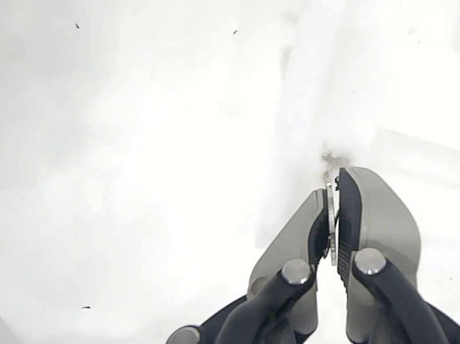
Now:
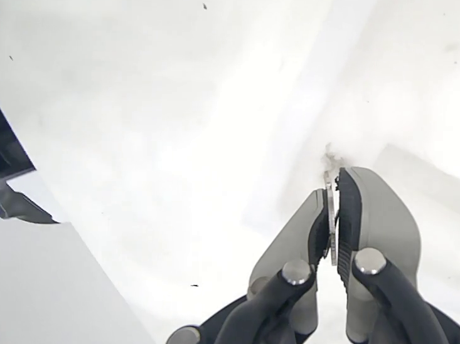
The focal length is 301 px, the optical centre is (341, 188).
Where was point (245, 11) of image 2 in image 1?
[113, 29]
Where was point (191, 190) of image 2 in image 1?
[73, 202]
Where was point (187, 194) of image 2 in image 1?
[68, 207]
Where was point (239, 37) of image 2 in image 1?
[109, 51]
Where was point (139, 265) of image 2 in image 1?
[24, 291]
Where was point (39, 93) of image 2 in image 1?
out of view
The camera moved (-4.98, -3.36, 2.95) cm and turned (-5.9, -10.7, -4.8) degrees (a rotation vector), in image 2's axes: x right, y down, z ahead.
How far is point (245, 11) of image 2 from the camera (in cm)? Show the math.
Same point in image 1: (113, 29)
Lens distortion: too large to triangulate
Depth ≈ 18.3 cm
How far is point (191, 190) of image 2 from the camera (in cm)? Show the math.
Same point in image 1: (73, 202)
Lens distortion: too large to triangulate
Depth ≈ 25.1 cm
